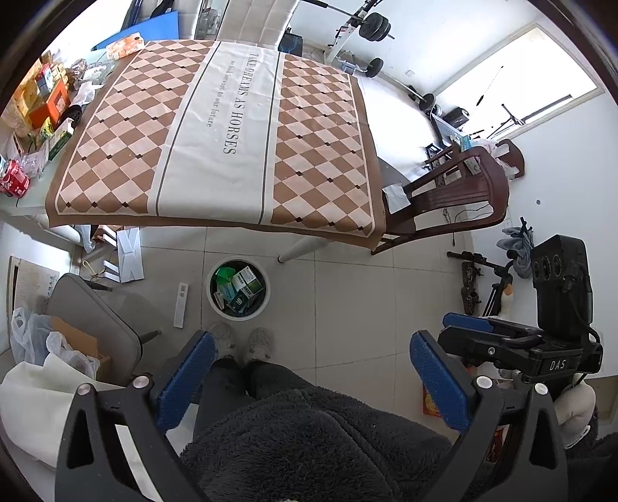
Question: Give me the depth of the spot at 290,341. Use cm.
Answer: The camera is 113.1 cm from the spot at 290,341.

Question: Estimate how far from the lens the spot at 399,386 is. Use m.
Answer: Roughly 1.370 m.

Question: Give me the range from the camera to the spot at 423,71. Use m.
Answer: Roughly 1.970 m.

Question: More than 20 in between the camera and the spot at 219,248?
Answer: yep

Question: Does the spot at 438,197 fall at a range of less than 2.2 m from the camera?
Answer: yep

